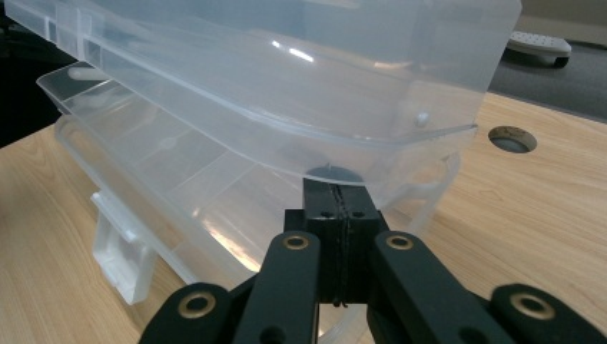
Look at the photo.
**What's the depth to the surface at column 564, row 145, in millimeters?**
349 millimeters

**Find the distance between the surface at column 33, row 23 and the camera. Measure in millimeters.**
266 millimeters

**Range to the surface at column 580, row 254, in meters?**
0.26 meters

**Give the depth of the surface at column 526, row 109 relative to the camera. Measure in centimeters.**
40 centimeters

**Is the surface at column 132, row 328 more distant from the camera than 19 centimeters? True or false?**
True

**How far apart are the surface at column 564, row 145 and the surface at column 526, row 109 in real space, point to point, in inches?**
3 inches

